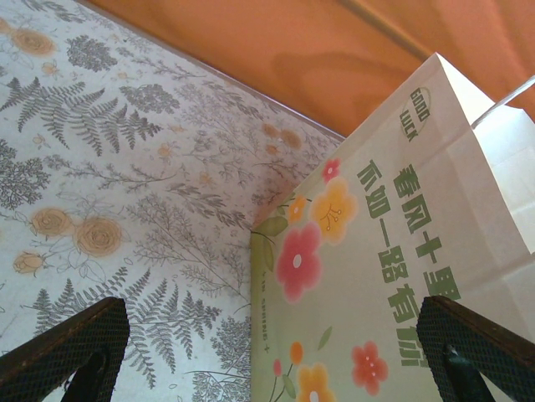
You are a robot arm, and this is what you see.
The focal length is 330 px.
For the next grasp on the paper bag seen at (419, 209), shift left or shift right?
In the photo, the paper bag is found to the right of the gripper.

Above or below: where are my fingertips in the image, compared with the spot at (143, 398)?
In the image, the fingertips are above the spot at (143, 398).

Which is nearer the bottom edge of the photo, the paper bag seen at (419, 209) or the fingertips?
The fingertips are nearer the bottom of the photo than the paper bag seen at (419, 209).

